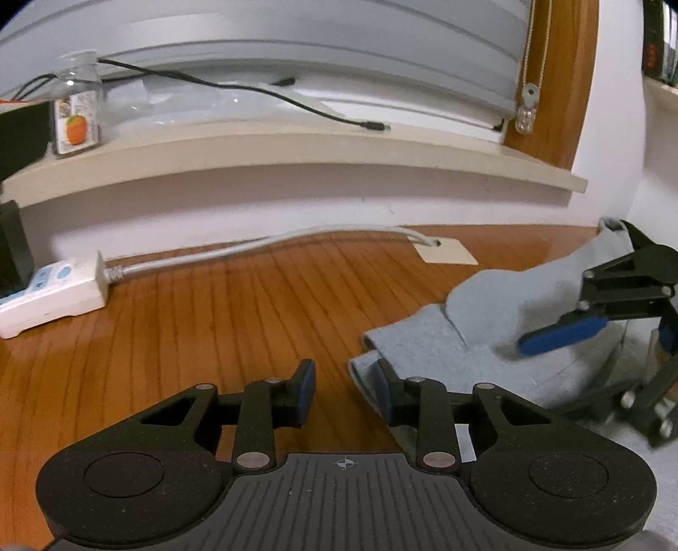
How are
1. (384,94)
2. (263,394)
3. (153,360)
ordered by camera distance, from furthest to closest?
1. (384,94)
2. (153,360)
3. (263,394)

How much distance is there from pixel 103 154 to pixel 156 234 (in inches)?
4.06

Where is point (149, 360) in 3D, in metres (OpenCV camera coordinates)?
(-0.123, 0.044, 0.170)

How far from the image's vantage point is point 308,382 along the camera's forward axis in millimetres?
124

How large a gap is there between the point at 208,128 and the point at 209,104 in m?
0.053

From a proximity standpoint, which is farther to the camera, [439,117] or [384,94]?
[439,117]

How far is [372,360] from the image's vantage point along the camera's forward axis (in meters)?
0.174

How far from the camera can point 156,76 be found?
0.218 metres

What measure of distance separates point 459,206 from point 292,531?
0.418 meters

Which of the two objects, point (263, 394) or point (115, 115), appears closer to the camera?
point (263, 394)

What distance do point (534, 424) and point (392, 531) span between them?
0.049m

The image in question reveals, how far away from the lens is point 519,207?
44.4 cm

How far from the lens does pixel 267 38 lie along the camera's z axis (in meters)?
0.247

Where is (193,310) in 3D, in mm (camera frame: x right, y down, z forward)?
(-111, 14, 213)

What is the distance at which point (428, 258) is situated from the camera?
1.043 ft

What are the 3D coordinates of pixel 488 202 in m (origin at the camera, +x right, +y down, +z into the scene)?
(0.206, -0.127, 0.411)

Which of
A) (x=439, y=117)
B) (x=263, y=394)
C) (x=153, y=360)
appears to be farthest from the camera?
(x=439, y=117)

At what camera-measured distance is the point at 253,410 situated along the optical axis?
8.3 cm

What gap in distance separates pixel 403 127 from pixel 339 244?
16.9 centimetres

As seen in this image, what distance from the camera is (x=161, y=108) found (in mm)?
231

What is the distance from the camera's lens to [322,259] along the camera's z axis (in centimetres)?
29.1

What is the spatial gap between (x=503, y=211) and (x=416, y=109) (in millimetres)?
201

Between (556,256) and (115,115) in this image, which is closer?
(115,115)
